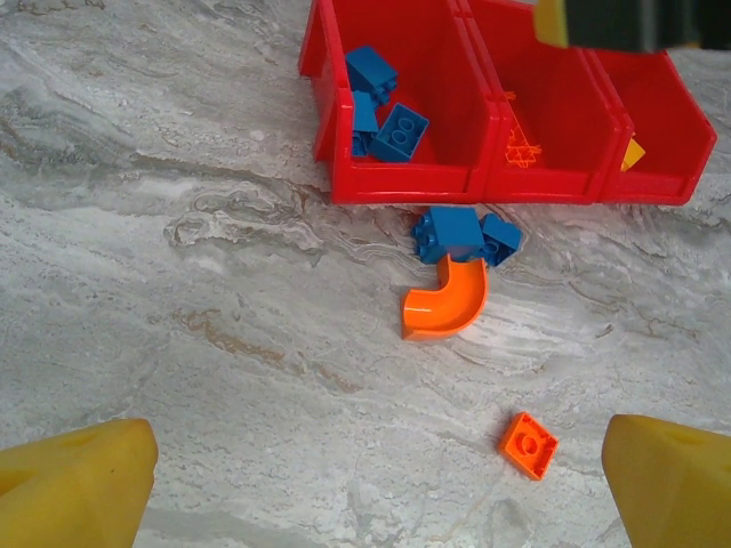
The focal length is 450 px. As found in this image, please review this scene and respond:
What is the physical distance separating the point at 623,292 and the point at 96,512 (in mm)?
423

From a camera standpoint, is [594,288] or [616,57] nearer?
[594,288]

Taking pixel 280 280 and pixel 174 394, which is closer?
pixel 174 394

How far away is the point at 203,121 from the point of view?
0.33m

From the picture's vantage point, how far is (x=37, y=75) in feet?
1.00

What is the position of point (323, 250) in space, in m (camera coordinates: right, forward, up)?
(-0.034, 0.321, 0.017)

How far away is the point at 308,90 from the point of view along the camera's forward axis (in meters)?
0.38

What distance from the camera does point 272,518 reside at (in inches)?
9.57

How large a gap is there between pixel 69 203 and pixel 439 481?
0.29 metres

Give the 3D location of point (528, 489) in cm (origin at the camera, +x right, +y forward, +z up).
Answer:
(10.5, 29.6, -14.3)

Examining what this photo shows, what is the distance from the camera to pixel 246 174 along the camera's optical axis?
0.33m

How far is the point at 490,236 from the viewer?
0.33m

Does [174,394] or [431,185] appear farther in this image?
[431,185]

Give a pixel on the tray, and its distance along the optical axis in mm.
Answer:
(400,183), 318 mm

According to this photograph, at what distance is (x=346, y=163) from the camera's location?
295mm

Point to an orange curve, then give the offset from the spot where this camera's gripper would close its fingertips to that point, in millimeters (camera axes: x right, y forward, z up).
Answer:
(448, 306), offset (54, 226, 12)

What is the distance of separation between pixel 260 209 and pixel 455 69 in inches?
7.55

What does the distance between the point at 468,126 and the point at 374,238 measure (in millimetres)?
113

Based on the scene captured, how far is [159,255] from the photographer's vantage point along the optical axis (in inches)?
11.12
